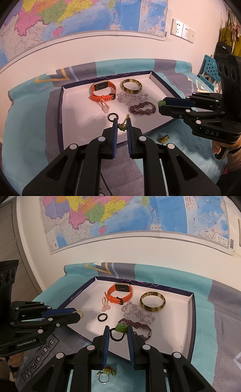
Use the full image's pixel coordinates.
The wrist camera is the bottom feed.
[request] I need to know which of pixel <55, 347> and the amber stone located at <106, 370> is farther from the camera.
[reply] Pixel <55, 347>
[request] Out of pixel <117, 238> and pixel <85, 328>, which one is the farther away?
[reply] Pixel <117, 238>
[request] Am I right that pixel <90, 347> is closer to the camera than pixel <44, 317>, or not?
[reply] Yes
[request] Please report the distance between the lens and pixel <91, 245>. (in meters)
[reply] 0.377 m
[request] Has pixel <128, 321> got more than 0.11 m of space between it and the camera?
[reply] Yes
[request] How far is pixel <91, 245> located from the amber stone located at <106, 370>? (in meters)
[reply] 0.418 m
